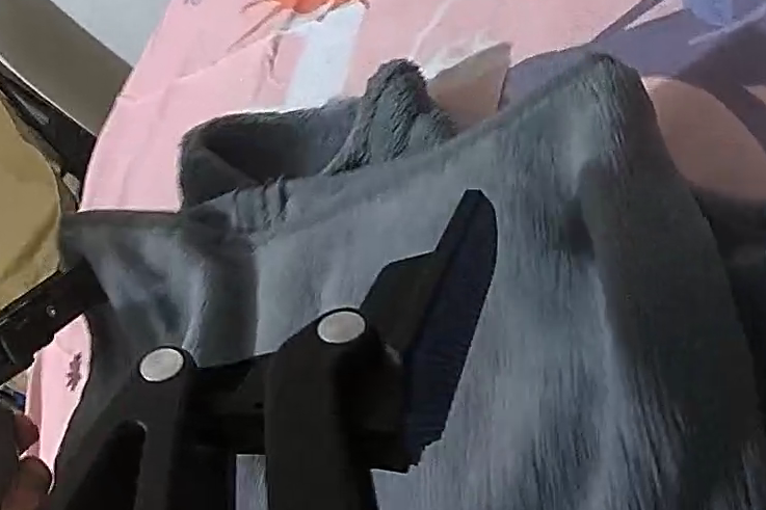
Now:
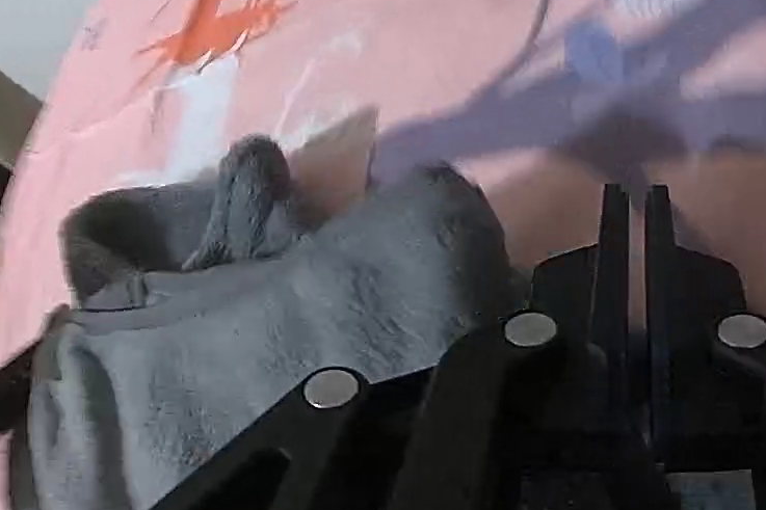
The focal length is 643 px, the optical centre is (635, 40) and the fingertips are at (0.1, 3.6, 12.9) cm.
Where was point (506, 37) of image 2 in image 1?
out of view
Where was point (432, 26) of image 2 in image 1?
out of view
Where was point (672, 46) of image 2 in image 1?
out of view
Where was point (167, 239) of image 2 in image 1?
[294, 154]
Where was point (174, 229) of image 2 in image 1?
[301, 144]
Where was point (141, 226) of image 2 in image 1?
[266, 142]
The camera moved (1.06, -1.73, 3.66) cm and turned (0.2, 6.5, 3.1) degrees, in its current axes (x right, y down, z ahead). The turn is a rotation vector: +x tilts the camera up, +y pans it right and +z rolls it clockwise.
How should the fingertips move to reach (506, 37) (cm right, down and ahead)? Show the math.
Same point in image 1: out of view, so can't triangulate
Estimated depth: about 20.2 cm
Right of the camera = (x - centre x) * depth / focal length = (506 - 635) * 20.2 / 643 = -4.1 cm
Down from the camera = (y - centre y) * depth / focal length = (37 - 40) * 20.2 / 643 = -0.1 cm
From the fingertips = (right, down, depth) - fingertips = (-4.1, -0.1, 20.2) - (0.1, 3.6, 12.9) = (-4.2, -3.7, 7.3) cm
Between the fingers? no
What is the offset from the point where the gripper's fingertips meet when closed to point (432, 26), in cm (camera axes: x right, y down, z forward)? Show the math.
Same point in image 1: out of view, so can't triangulate
Estimated depth: about 22.3 cm
Right of the camera: about -7.3 cm
Down from the camera: about -0.5 cm
From the fingertips = (right, down, depth) - fingertips = (-7.3, -0.5, 22.3) - (0.1, 3.6, 12.9) = (-7.4, -4.1, 9.4) cm
Between the fingers? no
